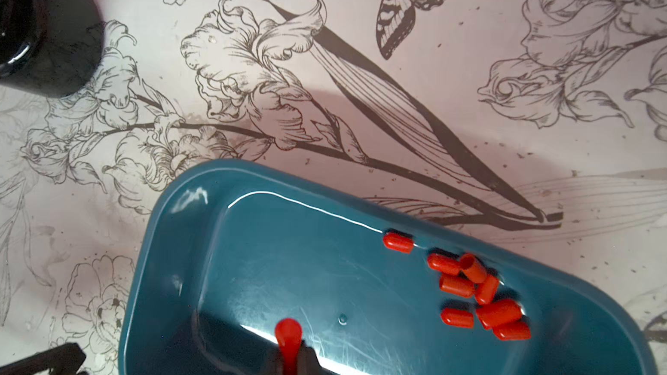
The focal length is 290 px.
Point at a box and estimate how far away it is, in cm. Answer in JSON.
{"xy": [171, 260], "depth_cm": 18.6}
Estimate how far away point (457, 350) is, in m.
0.192
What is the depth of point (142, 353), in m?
0.179
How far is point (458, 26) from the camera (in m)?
0.183
